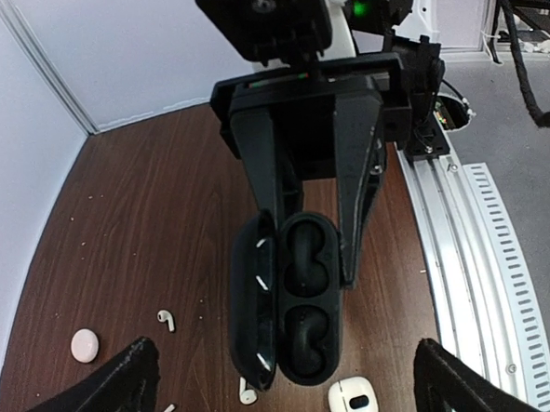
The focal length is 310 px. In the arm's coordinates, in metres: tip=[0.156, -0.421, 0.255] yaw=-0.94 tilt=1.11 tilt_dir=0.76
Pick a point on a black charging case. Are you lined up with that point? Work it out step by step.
Black charging case: pixel (294, 306)
Where the gripper would land if lowered straight down: (291, 363)
Offset right in the image ≈ 0.003 m
Offset up in the image ≈ 0.020 m
Image right, in the arm's axes = (cos(yaw), sin(yaw)) = (cos(-0.94), sin(-0.94)) = (0.590, -0.808)
Image up, in the arm's axes = (-sin(yaw), cos(yaw)) = (0.808, 0.590)
Move = offset right × image right + offset up × image up = 0.003 × (0.590, -0.808) + 0.020 × (0.808, 0.590) = (0.018, 0.009) m
Target = tip + move = (0.156, -0.421) + (0.018, 0.009) = (0.174, -0.412) m
Length of the move = √(0.018² + 0.009²) = 0.02012 m
Lined up (within 0.02 m)? 0.02012 ≥ 0.02, so no
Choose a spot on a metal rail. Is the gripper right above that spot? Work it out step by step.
Metal rail: pixel (478, 273)
Where the gripper would land if lowered straight down: (291, 363)
Offset right in the image ≈ 0.171 m
Offset up in the image ≈ 0.108 m
Image right, in the arm's axes = (cos(yaw), sin(yaw)) = (cos(-0.94), sin(-0.94)) = (0.590, -0.808)
Image up, in the arm's axes = (-sin(yaw), cos(yaw)) = (0.808, 0.590)
Move = offset right × image right + offset up × image up = 0.171 × (0.590, -0.808) + 0.108 × (0.808, 0.590) = (0.188, -0.074) m
Target = tip + move = (0.156, -0.421) + (0.188, -0.074) = (0.344, -0.495) m
Length of the move = √(0.188² + (-0.074)²) = 0.202 m
Lined up (within 0.02 m)? 0.202 ≥ 0.02, so no
